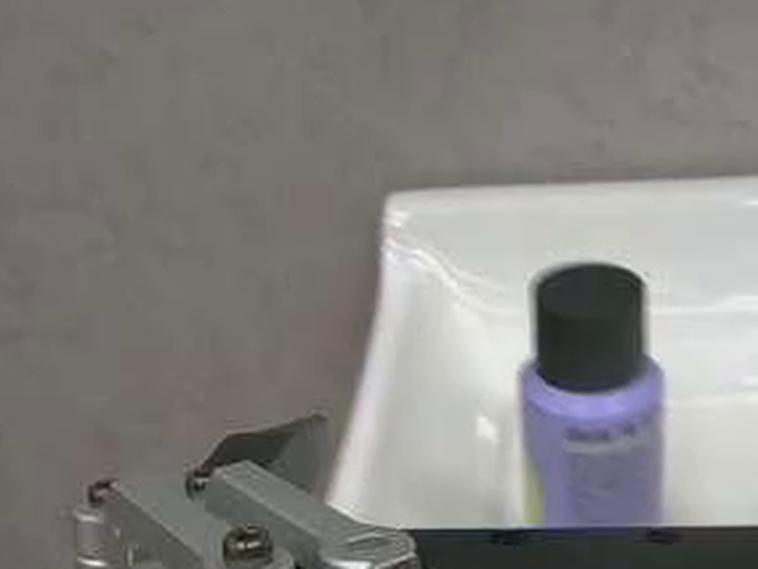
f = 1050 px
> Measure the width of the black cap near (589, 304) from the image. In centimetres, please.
3.2 cm
